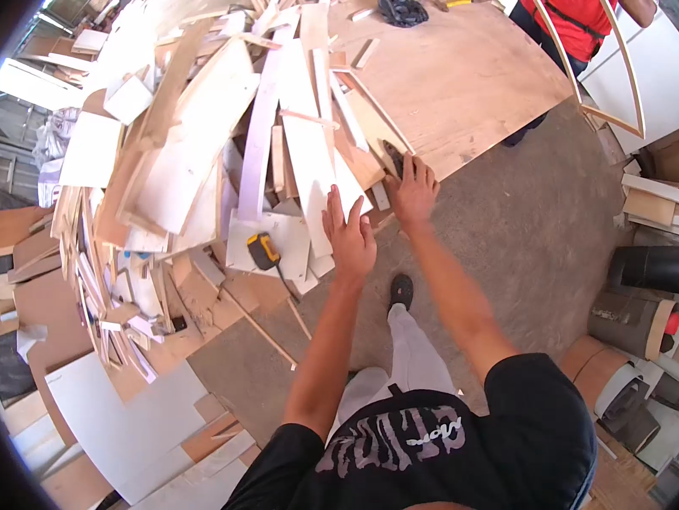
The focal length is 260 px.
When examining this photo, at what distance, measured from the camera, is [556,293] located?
1.199m

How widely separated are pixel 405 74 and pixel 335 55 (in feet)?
0.741

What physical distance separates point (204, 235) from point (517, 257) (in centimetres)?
148.4

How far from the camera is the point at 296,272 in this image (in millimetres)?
601

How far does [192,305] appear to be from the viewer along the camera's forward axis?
70.6cm

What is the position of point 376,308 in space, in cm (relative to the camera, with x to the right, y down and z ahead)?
(19.2, 28.1, 134.0)

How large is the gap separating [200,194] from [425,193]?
0.487 meters

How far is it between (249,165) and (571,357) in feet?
6.723

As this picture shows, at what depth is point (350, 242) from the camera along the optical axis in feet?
1.519

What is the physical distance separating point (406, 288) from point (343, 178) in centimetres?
84.9

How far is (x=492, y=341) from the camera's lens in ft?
1.075

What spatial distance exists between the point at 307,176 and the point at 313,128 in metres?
0.117

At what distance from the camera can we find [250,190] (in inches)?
21.92

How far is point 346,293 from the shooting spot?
0.454m

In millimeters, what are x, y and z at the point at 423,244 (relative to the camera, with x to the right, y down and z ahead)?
(171, -20, 511)

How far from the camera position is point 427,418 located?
1.048 feet

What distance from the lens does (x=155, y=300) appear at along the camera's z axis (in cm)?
72.2

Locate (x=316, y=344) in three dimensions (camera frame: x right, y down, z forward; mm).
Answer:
(-39, 145, 407)
